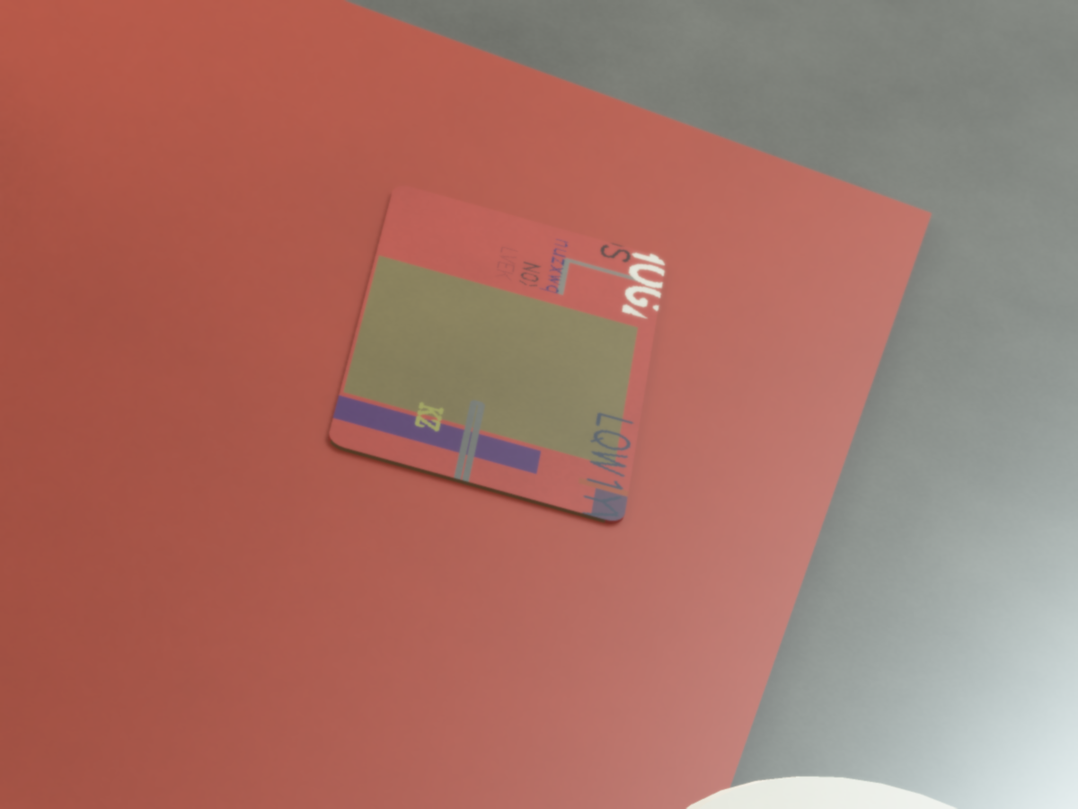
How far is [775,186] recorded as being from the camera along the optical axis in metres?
0.872

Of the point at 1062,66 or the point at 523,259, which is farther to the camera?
the point at 1062,66

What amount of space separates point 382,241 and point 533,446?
0.201ft

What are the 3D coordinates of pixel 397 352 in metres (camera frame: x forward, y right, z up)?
(0.794, -0.026, 0.009)

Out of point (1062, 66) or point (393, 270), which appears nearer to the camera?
point (393, 270)

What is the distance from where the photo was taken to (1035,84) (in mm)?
935

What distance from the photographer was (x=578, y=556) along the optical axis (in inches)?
29.97

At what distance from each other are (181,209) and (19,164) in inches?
1.23

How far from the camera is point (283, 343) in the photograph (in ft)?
2.588

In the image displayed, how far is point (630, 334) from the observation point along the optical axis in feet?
2.681

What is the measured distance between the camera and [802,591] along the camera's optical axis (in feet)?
2.540

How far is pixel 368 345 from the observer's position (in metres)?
0.793

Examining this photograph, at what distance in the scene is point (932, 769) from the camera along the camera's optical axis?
0.744 metres

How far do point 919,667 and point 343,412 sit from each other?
0.111m

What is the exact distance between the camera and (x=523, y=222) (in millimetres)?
838

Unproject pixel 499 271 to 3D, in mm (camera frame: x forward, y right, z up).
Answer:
(823, -7, 25)

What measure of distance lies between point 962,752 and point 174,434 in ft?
0.480

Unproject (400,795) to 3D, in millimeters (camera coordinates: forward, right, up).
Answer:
(700, -22, -62)

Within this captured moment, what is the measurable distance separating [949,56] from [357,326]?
0.193 meters

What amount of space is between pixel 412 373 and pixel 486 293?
3.3 centimetres
